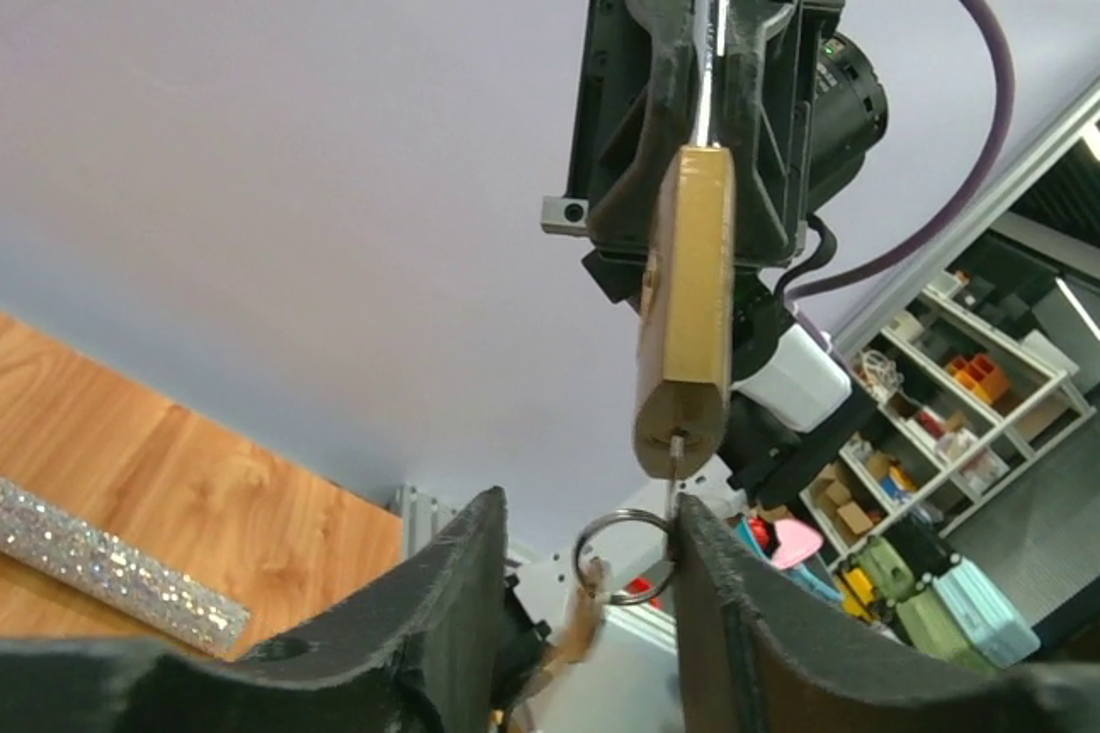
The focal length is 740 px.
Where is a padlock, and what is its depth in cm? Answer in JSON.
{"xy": [689, 289], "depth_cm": 11.9}
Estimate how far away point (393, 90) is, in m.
0.670
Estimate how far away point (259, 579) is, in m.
0.618
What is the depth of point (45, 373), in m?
0.622
